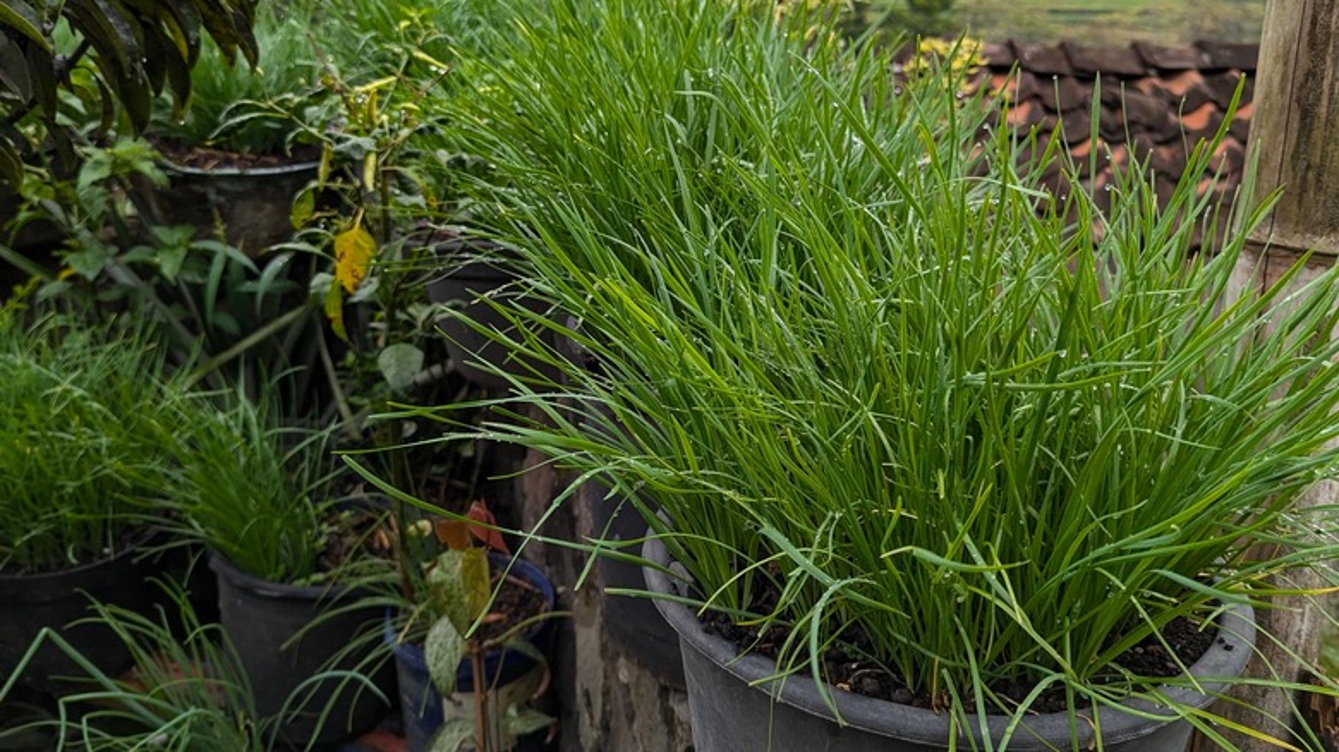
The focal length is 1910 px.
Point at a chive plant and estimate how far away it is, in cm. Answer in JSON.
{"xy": [254, 488], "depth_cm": 187.3}
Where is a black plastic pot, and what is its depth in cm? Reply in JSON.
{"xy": [627, 576], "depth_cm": 140.5}
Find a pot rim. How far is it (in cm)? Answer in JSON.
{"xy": [936, 721], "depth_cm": 100.3}
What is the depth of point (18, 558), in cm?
194.4
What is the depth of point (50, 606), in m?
1.950
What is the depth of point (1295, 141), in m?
1.213
